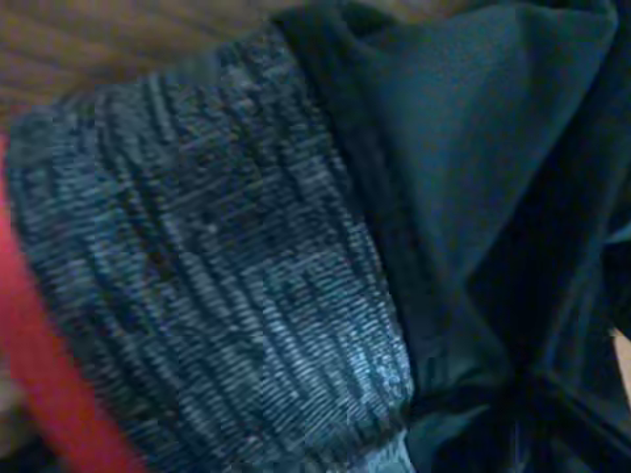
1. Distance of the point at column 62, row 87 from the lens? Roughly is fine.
3 in
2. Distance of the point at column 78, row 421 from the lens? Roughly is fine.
3 in
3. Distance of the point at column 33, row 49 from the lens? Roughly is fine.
3 in
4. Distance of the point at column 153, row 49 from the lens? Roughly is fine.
4 in
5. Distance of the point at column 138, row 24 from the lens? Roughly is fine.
4 in
